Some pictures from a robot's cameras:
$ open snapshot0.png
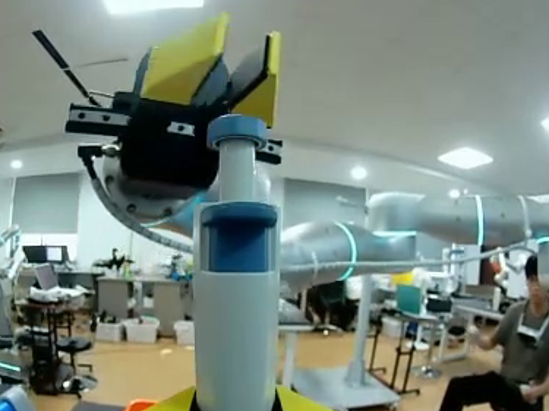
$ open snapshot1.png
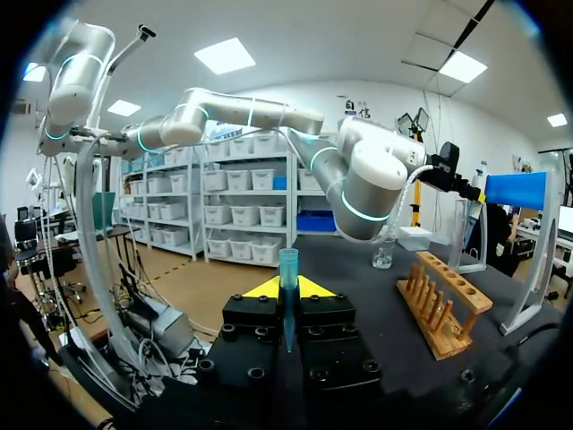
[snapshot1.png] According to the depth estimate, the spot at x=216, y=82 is 7.4 feet from the camera.
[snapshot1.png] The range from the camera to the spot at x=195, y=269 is 6.8 feet.
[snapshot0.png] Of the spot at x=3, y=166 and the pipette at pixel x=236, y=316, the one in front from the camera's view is the pipette at pixel x=236, y=316.
